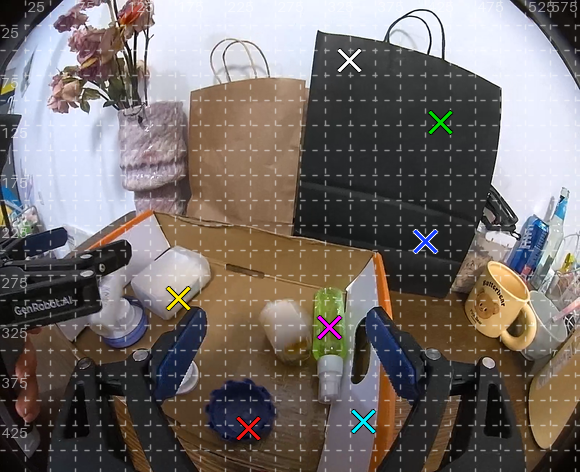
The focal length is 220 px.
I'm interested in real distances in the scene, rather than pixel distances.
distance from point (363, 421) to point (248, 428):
8 centimetres
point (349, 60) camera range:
18 centimetres
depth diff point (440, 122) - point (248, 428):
6 centimetres
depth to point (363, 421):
10 centimetres
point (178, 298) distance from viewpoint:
22 centimetres
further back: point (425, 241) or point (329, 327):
point (425, 241)
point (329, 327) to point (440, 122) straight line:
26 centimetres
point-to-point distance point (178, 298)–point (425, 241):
31 centimetres
